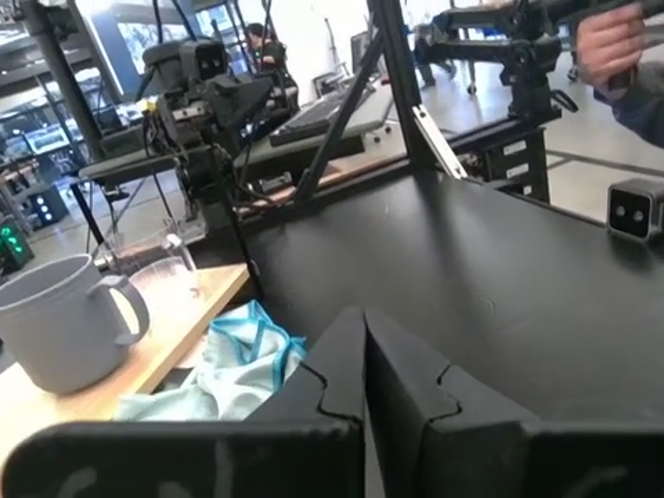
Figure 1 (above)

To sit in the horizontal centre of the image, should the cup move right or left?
right
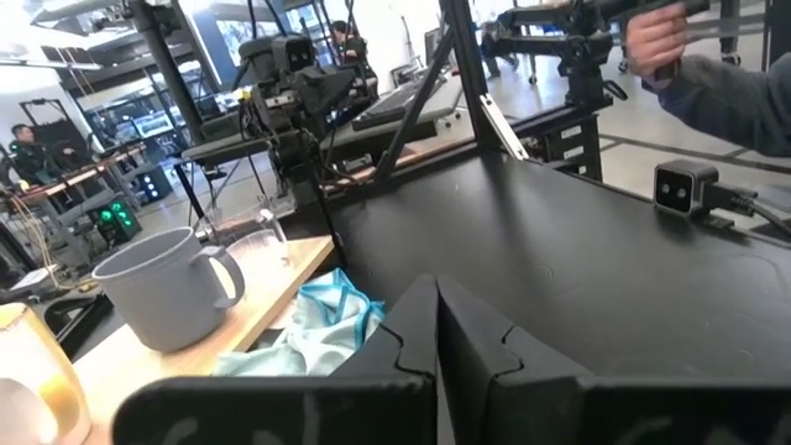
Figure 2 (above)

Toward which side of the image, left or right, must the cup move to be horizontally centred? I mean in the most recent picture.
right
